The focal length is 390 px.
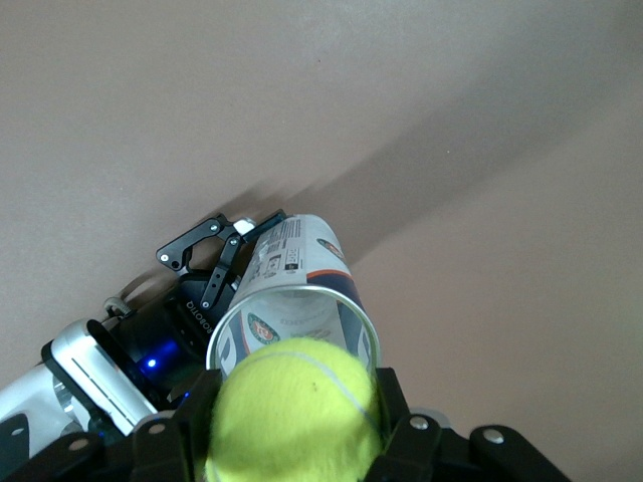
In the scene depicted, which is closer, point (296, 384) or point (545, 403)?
point (296, 384)

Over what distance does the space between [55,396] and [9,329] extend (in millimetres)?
130

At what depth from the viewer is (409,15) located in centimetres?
31.2

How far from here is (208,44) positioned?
1.012 ft

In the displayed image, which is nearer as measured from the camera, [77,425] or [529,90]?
[77,425]

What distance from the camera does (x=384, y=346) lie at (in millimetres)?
410

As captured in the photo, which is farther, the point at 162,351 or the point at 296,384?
the point at 162,351

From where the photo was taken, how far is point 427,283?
391mm

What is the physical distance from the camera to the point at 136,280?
363 millimetres

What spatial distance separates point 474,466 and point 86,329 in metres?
0.24

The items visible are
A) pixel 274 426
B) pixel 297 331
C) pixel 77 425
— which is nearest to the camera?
pixel 274 426

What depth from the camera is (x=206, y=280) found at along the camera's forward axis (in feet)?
1.05

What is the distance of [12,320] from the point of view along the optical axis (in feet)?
1.20

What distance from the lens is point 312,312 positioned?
19.3 cm

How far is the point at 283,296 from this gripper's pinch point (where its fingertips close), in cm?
4.4

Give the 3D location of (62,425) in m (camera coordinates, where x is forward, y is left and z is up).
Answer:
(0.290, 0.197, -0.138)

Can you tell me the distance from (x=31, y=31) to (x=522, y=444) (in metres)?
0.40

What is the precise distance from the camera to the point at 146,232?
0.35 m

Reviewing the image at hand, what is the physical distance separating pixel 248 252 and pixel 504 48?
0.28 metres

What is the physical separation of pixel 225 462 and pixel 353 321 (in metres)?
0.09

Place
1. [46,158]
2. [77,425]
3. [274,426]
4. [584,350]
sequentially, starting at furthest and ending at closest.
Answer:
[584,350]
[46,158]
[77,425]
[274,426]

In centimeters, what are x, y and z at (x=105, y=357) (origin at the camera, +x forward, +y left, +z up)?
(24.8, 14.0, -7.4)

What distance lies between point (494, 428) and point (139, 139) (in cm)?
33.0

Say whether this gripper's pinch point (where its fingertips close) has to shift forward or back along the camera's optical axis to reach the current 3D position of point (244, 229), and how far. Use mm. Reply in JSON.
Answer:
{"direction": "forward", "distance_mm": 155}

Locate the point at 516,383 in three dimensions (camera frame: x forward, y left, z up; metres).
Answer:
(0.439, -0.219, -0.160)

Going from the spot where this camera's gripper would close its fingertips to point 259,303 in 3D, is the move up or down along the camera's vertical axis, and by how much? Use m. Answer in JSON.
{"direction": "up", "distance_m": 0.030}

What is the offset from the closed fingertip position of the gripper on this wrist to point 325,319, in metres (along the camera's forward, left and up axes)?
(0.032, -0.011, 0.021)
